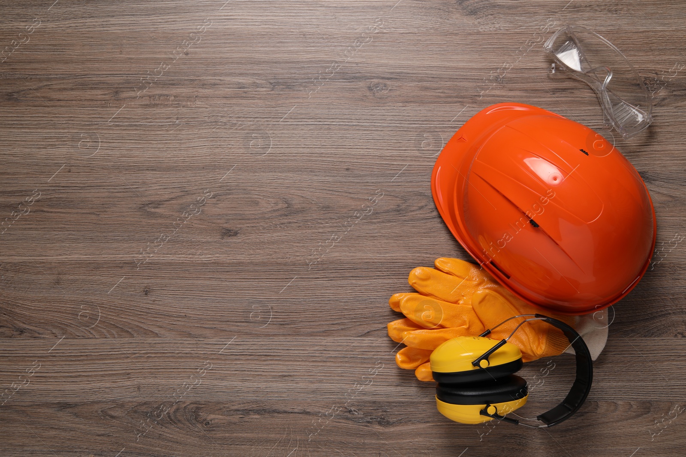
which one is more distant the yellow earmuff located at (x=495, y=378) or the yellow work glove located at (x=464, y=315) The yellow work glove is farther.
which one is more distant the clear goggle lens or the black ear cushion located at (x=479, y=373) The clear goggle lens is farther.
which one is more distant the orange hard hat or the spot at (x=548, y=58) The spot at (x=548, y=58) is farther.
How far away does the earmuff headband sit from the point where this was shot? The depth is 52.3 cm.
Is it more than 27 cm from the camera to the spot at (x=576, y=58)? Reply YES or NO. YES
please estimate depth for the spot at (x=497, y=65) Around 59.0 cm.
